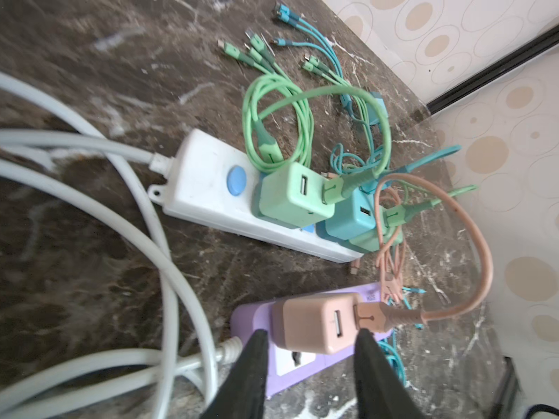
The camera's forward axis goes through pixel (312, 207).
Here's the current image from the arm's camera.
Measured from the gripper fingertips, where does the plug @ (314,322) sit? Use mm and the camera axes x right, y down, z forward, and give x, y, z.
3, 5, 31
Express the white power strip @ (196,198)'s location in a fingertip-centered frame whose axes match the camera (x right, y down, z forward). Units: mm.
-68, -57, 48
